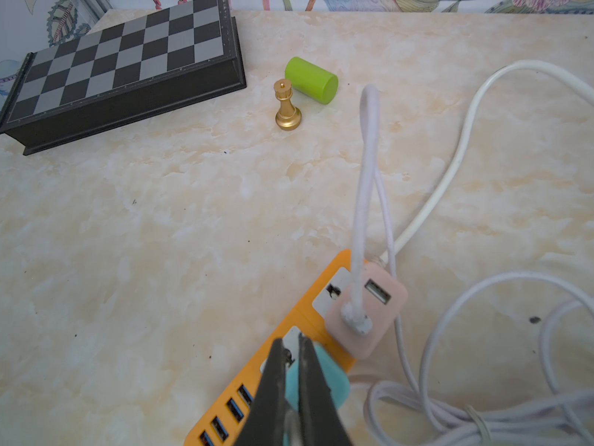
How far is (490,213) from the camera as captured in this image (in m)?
0.210

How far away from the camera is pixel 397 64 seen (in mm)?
292

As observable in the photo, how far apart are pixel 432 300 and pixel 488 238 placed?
0.222 ft

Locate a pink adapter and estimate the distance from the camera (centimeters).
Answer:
[382,320], 12.2 centimeters

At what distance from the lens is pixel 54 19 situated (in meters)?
0.433

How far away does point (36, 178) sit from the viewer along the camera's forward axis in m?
0.301

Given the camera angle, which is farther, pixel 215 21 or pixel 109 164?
pixel 215 21

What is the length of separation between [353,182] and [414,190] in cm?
5.4

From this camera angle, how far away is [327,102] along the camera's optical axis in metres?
0.277

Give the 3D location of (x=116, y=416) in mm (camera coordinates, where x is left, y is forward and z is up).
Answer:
(135, 188, -135)

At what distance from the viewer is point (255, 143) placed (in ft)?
0.896

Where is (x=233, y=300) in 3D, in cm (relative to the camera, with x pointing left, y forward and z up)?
(5.4, 20.9, -6.0)

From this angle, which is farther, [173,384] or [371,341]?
[173,384]

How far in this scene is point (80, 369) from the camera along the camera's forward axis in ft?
0.670

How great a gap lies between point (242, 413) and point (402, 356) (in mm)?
104

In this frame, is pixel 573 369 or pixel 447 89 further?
pixel 447 89

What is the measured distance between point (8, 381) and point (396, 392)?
31.3cm

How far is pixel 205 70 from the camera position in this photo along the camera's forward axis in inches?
11.07
